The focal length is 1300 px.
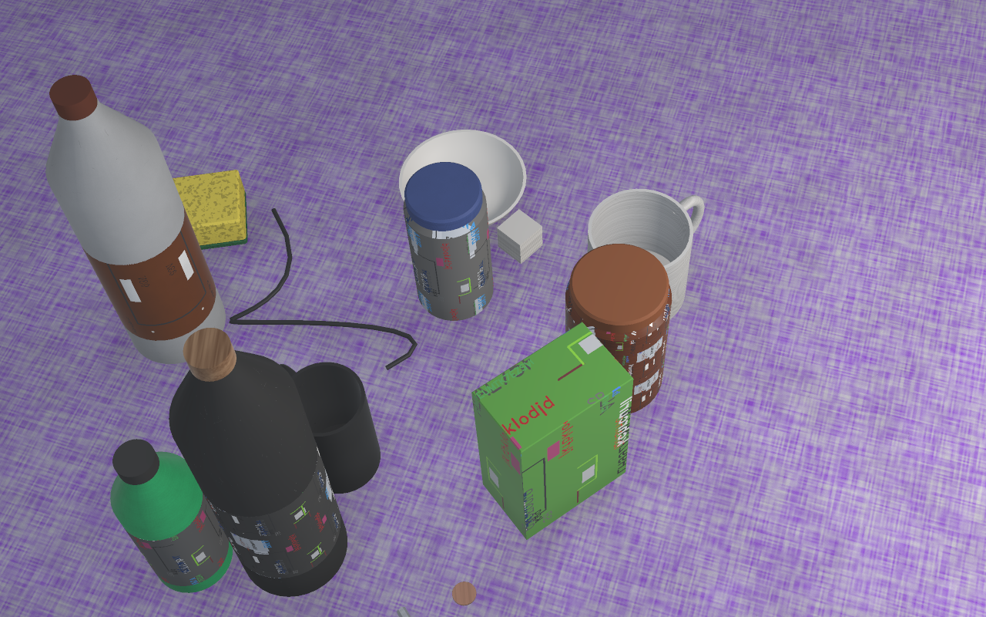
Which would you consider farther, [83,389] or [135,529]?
[83,389]

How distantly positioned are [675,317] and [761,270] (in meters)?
0.096

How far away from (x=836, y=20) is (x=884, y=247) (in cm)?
29.5

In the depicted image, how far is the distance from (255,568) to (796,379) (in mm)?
486

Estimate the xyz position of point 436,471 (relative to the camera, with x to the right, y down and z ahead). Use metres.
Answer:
(-0.048, 0.138, 1.101)

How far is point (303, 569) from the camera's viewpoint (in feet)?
3.311

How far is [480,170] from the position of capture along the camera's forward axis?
4.176 ft

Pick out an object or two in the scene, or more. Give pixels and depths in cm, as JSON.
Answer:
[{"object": "jar", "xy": [449, 240], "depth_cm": 107.4}, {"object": "bottle", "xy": [130, 222], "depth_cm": 100.4}]

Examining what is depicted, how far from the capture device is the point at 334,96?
1.341m

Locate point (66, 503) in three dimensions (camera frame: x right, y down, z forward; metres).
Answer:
(-0.361, 0.165, 1.102)

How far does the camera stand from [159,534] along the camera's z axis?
956mm

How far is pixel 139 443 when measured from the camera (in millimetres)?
928

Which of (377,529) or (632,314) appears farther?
(377,529)

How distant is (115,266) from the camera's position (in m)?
1.046

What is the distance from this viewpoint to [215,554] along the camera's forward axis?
102.8cm

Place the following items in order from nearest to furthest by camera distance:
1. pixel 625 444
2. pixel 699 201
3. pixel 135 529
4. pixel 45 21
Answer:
1. pixel 135 529
2. pixel 625 444
3. pixel 699 201
4. pixel 45 21

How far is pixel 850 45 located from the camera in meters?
1.346

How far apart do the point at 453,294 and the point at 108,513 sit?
346 millimetres
